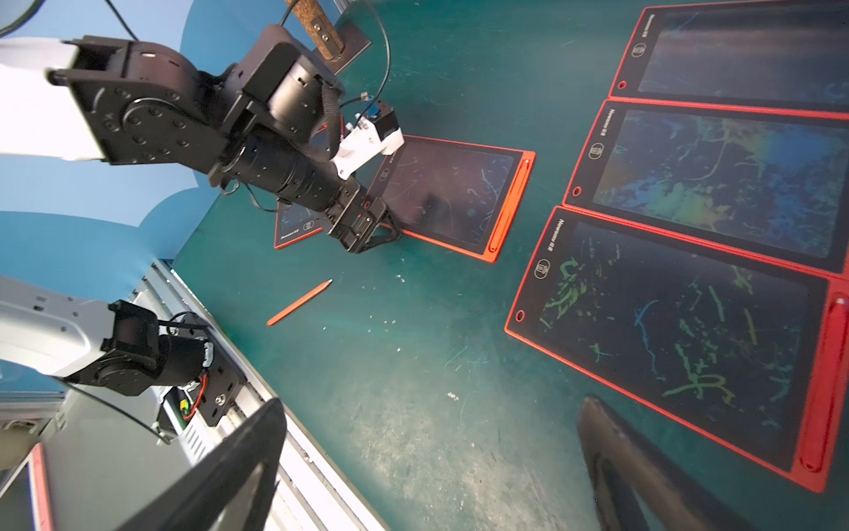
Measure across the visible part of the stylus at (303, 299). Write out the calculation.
True size ≈ 12.1 cm
Edges: (266, 325), (332, 280)
Size in the image = √((332 - 266)² + (325 - 280)²) = 80 px
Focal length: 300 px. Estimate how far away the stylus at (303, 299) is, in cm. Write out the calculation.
Depth = focal length × true size / size in the image = 300 × 12.1 / 80 = 45.4 cm
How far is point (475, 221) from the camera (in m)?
0.376
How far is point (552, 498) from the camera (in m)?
0.249
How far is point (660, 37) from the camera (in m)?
0.371
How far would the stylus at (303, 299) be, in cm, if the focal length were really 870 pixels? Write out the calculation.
Depth = focal length × true size / size in the image = 870 × 12.1 / 80 = 131.6 cm
